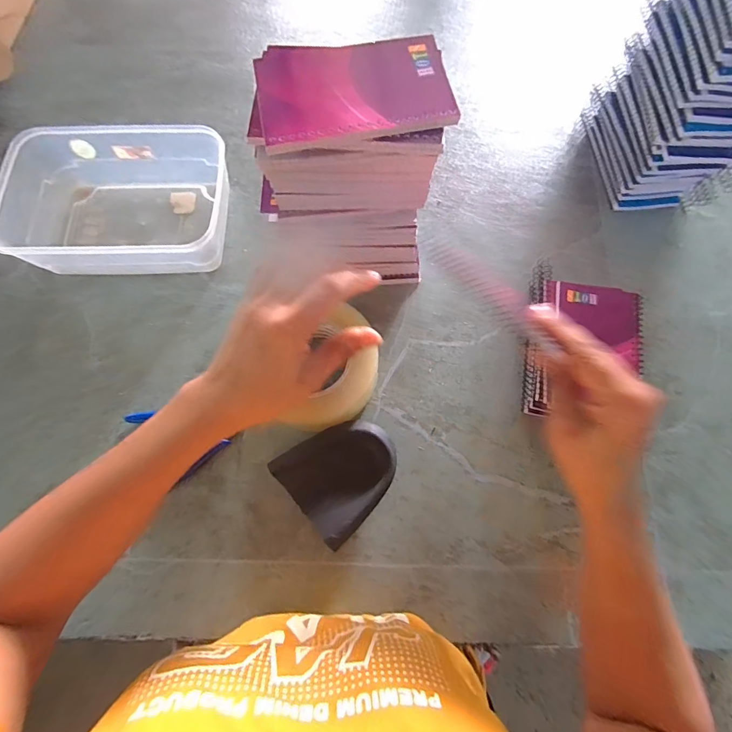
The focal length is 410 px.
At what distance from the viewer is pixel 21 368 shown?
0.472m

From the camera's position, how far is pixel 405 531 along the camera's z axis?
1.334ft

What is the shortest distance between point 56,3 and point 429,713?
97.7 centimetres

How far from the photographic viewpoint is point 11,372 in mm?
472

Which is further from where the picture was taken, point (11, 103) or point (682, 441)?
point (11, 103)

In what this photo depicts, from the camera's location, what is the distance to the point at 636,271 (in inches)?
18.67

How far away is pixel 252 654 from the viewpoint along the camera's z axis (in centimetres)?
27.1

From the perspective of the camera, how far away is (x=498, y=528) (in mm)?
401

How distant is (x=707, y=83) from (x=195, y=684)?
61.6 cm

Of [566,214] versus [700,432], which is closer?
[700,432]

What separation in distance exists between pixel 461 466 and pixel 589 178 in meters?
0.408

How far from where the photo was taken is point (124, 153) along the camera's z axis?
1.625ft

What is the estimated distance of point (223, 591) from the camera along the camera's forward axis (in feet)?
1.329

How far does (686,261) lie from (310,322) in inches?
19.40

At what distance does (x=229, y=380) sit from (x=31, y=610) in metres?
0.186

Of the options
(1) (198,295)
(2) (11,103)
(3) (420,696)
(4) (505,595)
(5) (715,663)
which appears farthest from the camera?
(5) (715,663)

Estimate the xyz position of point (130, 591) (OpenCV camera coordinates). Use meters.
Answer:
(-0.225, 0.217, 0.407)

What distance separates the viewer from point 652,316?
18.15 inches

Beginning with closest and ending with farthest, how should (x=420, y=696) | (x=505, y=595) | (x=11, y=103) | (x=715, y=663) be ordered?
(x=420, y=696) → (x=505, y=595) → (x=11, y=103) → (x=715, y=663)

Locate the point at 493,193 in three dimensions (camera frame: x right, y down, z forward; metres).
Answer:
(0.164, -0.222, 0.514)

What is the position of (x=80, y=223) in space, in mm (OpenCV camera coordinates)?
(-353, -177, 517)

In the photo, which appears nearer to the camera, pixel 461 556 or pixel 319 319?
pixel 319 319

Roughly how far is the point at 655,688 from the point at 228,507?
36.8 centimetres
